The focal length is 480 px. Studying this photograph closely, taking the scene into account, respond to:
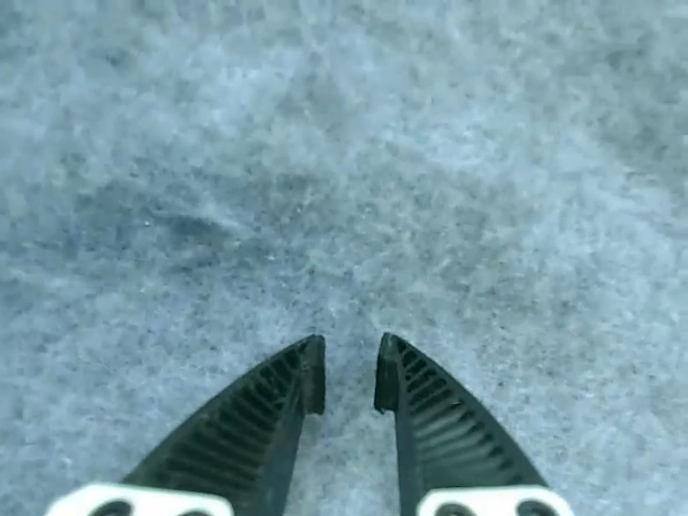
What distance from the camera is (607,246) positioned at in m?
0.136

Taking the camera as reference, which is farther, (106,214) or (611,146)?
(611,146)

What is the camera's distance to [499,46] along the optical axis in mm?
133

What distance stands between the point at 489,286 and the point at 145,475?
0.091 metres

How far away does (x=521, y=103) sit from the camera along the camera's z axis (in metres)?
0.134

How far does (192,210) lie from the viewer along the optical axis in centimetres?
11.5

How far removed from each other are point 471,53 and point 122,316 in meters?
0.112

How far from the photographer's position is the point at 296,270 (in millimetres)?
122

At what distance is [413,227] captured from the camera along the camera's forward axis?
0.126m

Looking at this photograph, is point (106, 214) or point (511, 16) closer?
point (106, 214)

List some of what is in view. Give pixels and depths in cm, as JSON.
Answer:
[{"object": "grey carpet", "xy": [321, 161], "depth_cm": 12.1}]

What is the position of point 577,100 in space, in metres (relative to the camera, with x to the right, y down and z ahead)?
(0.062, -0.044, 0.137)

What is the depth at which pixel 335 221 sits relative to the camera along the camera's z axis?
0.122m

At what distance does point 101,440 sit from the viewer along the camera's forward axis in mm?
115

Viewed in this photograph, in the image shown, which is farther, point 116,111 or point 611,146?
point 611,146

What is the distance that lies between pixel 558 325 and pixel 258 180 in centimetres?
8.9

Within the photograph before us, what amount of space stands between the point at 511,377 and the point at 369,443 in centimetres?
4.2

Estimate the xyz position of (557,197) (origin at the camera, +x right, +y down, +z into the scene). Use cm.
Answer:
(5.5, -1.7, 13.3)
